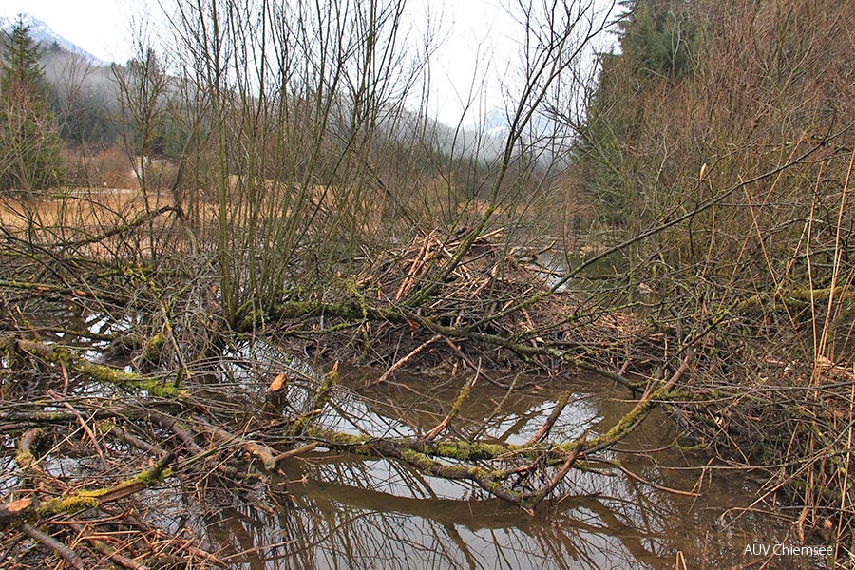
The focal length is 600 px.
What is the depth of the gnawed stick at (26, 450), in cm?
307.4
